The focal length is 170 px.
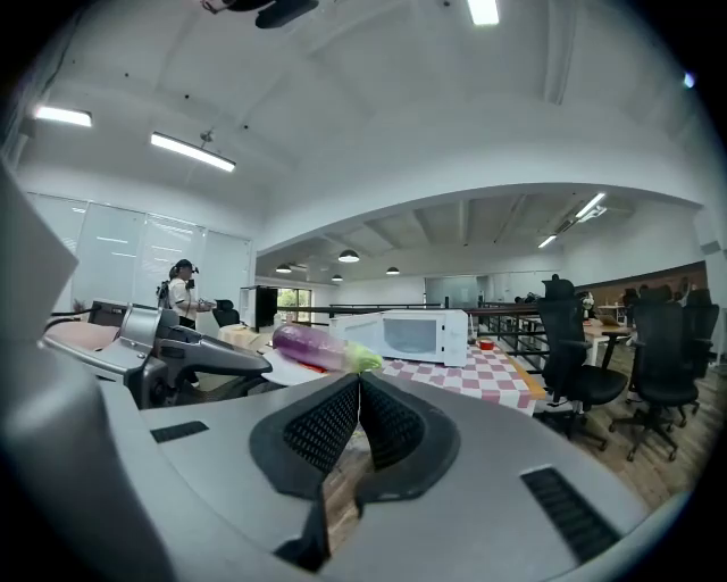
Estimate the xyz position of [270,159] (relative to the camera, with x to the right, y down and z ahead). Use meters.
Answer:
(-1.685, -2.348, 2.513)

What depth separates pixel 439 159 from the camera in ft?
5.213

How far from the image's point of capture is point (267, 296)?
1768 millimetres

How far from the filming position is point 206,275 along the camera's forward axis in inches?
96.28

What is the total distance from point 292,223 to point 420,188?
2.164 meters

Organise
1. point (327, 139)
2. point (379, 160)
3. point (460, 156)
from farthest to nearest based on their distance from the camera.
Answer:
point (327, 139) > point (379, 160) > point (460, 156)

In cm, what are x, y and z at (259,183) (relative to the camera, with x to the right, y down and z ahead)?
(-220.3, -222.0, 303.0)

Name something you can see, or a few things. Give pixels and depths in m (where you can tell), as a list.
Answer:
- white microwave [402,334]: 0.892 m
- plate [293,371]: 0.193 m
- black office chair [569,340]
- person [183,289]

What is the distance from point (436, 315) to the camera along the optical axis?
78.7 centimetres

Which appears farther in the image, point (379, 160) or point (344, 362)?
point (379, 160)

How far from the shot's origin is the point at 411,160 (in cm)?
175.3

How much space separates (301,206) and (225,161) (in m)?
1.362

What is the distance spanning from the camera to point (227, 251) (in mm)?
2785

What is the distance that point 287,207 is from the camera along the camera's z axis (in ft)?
9.535

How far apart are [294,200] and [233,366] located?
3.344m

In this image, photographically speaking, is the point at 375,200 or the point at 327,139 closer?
the point at 375,200

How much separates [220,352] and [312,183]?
3.147 metres

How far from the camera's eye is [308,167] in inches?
106.45
